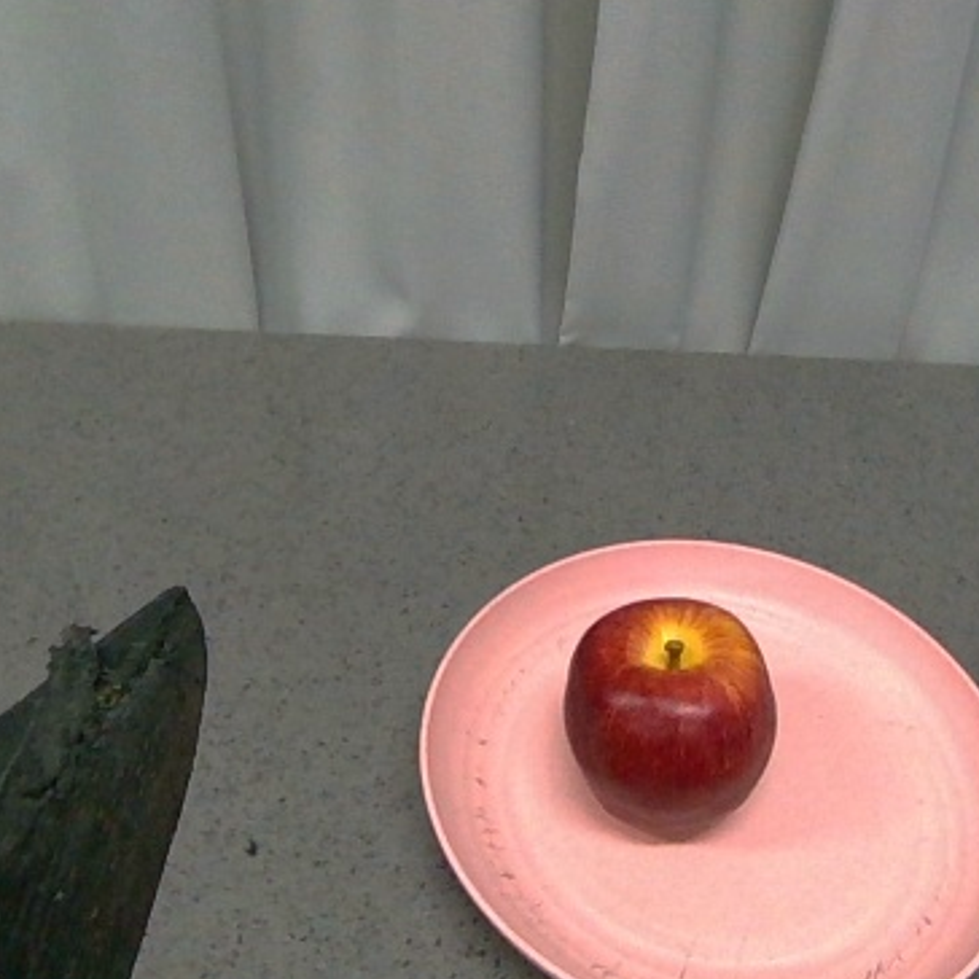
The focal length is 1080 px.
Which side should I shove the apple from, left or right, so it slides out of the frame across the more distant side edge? right
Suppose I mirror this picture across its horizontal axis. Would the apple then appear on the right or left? right
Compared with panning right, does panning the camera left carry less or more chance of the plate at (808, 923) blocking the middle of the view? less
